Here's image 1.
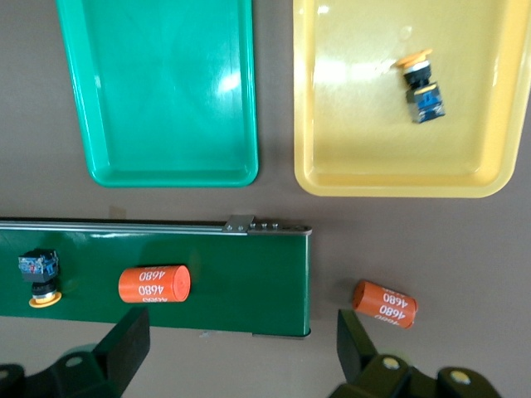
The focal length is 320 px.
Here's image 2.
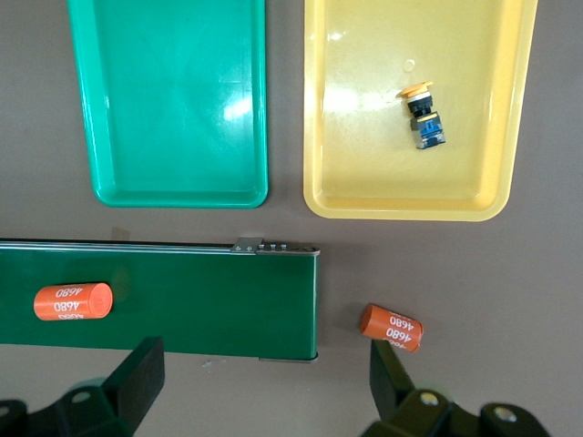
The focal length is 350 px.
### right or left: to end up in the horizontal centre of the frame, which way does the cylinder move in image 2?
right

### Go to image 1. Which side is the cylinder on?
left

